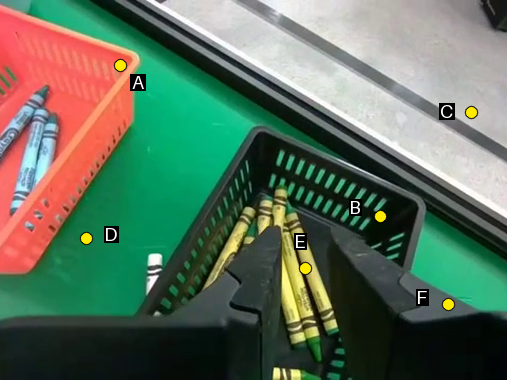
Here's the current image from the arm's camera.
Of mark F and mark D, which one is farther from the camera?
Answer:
mark D
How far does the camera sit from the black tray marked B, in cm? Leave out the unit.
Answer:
21.2
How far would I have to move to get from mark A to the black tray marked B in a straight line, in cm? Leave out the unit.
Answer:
19.3
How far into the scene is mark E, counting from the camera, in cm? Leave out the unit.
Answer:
21.6
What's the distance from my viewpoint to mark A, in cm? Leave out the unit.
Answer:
22.8
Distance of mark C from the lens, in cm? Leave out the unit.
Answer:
145.5
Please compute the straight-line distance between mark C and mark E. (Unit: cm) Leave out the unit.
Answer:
160.5
